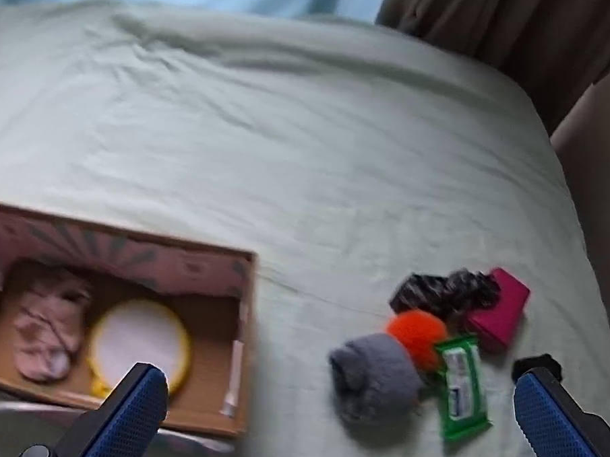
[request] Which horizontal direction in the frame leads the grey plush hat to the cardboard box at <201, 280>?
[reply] left
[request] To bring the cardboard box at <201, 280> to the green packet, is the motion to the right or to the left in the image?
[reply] right
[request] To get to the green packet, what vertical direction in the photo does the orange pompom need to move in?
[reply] down
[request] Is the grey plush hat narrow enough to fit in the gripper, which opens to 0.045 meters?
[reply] no
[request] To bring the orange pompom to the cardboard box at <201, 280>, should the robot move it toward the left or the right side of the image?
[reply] left
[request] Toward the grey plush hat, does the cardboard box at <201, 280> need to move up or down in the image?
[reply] down
